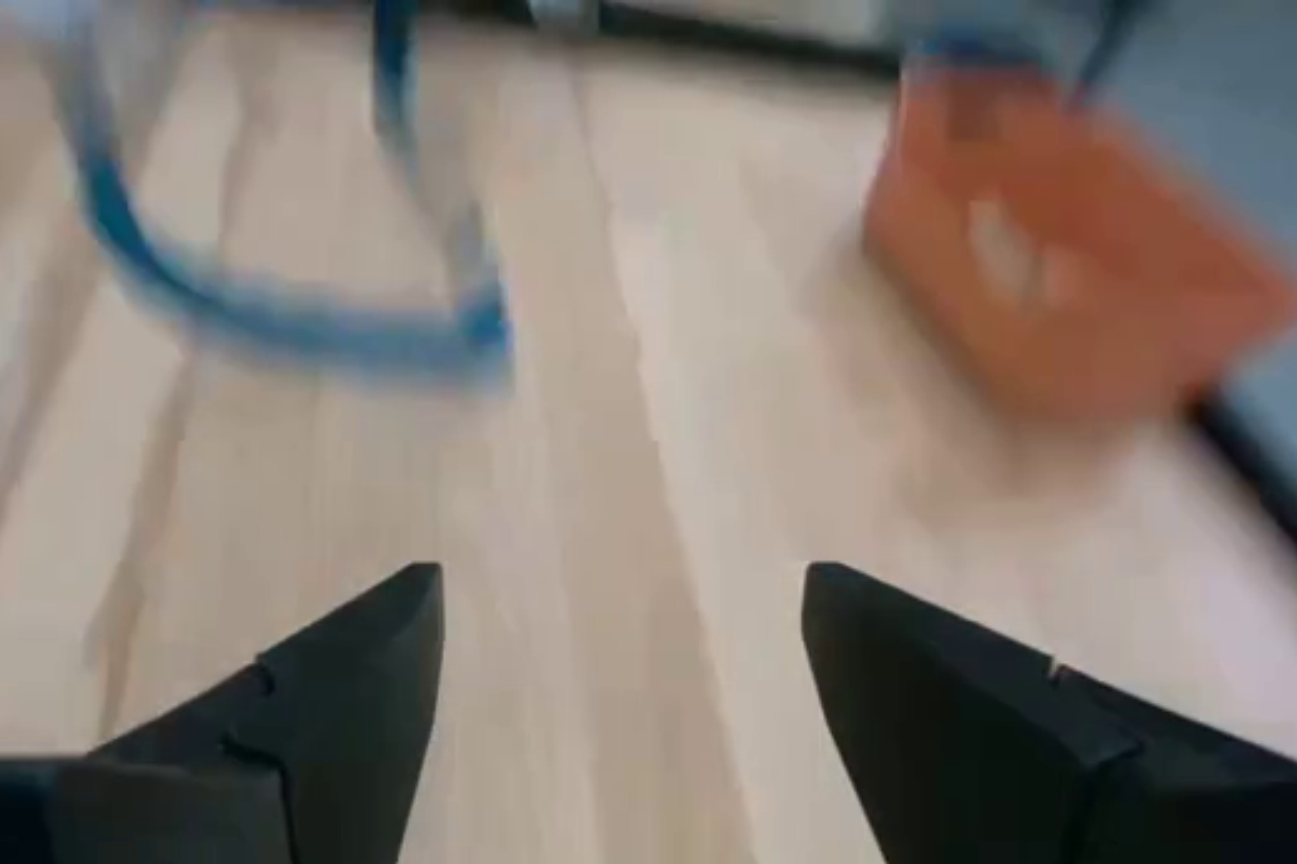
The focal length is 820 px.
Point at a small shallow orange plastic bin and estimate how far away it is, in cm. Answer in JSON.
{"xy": [1097, 326], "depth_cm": 34.3}
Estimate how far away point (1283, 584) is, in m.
0.36
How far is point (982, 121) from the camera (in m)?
0.47
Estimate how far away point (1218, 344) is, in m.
0.36
